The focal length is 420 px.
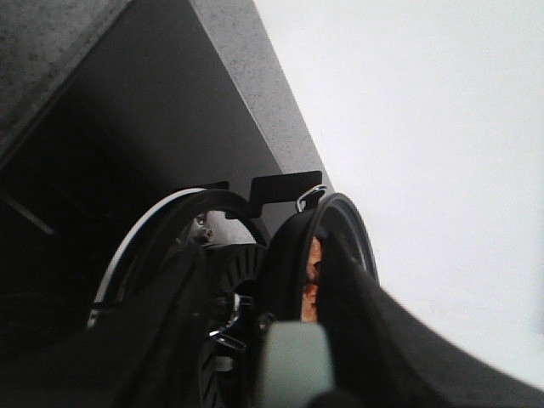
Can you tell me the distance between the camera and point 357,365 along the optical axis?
86 millimetres

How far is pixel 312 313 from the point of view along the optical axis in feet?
0.666

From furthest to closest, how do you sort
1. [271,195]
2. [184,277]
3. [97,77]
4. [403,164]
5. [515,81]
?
1. [403,164]
2. [515,81]
3. [271,195]
4. [97,77]
5. [184,277]

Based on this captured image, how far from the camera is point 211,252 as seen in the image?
20.9 centimetres

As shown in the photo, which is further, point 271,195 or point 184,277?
point 271,195

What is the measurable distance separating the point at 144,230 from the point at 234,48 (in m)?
0.187

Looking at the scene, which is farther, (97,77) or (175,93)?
(175,93)

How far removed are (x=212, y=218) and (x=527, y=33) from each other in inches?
11.59

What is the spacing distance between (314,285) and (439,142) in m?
0.298

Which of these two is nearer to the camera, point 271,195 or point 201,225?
point 201,225

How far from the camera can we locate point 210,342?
18.6 centimetres

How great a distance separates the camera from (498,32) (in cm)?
34.3

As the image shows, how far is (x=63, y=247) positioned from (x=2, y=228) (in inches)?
1.00

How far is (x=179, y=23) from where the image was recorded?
0.262m

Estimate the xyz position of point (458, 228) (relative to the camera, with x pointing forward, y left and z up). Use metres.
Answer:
(0.550, -0.244, -0.056)

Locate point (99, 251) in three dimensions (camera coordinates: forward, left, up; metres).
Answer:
(0.183, 0.076, -0.029)

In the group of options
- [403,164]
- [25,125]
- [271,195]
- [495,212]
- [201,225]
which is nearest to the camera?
[25,125]

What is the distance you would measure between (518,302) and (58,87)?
2.354 ft

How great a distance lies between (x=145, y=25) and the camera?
232 millimetres

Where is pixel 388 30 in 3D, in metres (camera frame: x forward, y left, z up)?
(0.361, -0.099, 0.133)

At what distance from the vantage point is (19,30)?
0.163 m

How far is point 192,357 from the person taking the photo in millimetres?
113
